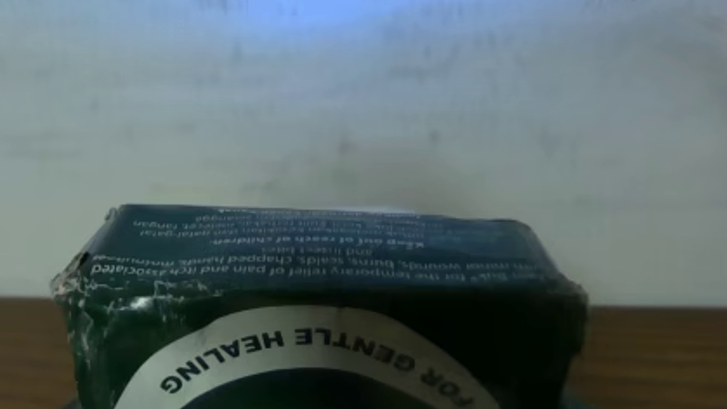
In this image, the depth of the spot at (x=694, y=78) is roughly 7 inches.
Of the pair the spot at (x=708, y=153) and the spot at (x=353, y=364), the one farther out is the spot at (x=708, y=153).
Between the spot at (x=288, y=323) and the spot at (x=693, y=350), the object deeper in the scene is the spot at (x=693, y=350).
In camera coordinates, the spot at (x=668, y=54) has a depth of 6 inches.
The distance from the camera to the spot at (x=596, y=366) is 9 inches.
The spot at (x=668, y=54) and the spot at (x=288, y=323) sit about 6 inches from each other.
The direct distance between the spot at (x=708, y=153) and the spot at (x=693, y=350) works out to 3 inches.
